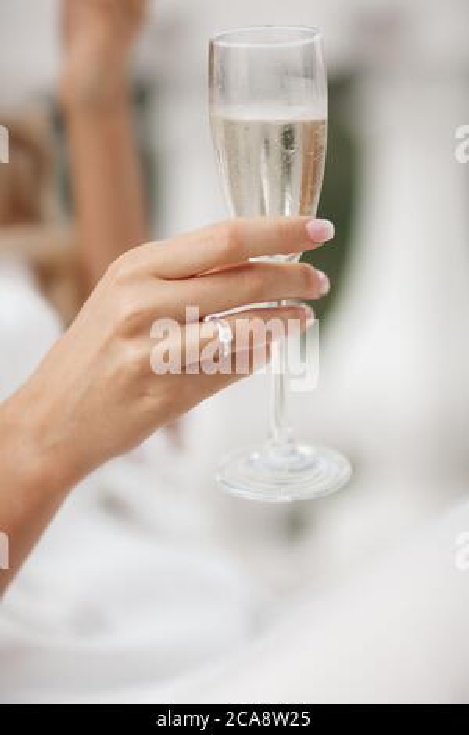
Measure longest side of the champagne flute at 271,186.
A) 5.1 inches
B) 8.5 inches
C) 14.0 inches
B
